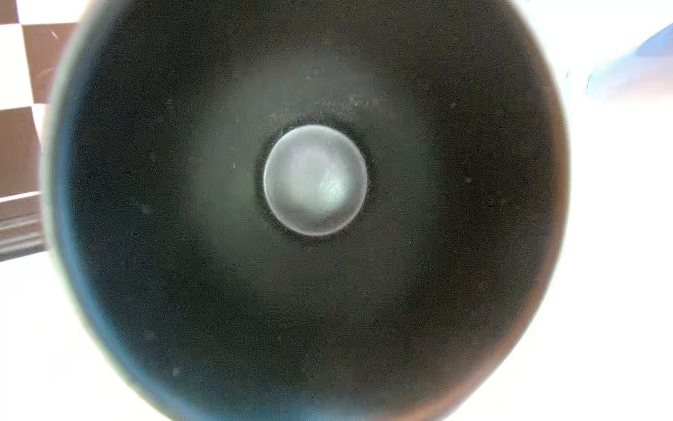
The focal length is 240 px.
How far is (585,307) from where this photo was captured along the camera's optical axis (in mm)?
186

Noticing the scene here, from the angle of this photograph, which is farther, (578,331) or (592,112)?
(592,112)

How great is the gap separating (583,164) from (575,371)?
6.08 inches

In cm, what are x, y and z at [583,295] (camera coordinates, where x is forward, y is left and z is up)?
(18.7, -20.3, -6.6)

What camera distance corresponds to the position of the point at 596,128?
0.678 ft

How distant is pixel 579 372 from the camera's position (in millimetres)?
178

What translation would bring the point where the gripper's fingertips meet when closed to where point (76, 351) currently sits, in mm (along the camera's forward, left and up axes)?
(33, 135, -22)

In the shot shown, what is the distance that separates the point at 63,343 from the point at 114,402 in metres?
0.04

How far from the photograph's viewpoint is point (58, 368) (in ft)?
0.41

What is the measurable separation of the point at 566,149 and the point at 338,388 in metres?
0.09

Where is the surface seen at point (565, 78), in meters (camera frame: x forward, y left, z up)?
(0.208, -0.210, 0.106)

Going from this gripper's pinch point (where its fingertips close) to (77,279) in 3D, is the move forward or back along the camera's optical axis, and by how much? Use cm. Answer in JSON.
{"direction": "back", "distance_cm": 4.3}

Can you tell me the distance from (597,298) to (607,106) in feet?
0.52

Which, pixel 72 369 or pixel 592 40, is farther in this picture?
pixel 592 40

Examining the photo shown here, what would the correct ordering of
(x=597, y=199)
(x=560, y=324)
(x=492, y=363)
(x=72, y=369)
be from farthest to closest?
1. (x=597, y=199)
2. (x=560, y=324)
3. (x=72, y=369)
4. (x=492, y=363)

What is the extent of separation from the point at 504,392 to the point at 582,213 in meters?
0.15

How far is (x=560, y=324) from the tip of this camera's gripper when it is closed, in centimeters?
20.1

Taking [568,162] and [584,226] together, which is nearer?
[568,162]

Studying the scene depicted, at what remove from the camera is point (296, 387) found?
66mm

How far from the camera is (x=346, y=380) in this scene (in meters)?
0.07

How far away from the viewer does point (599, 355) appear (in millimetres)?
182

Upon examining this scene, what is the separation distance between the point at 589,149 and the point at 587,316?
130 mm

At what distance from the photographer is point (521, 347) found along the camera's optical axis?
172 mm

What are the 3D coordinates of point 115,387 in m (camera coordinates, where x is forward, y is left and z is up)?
(0.128, 0.115, -0.092)

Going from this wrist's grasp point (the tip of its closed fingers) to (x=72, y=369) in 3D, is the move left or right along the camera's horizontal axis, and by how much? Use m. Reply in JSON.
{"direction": "left", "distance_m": 0.136}

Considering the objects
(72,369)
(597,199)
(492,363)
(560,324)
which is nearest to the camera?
(492,363)

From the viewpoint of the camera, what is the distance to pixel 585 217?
0.20 metres
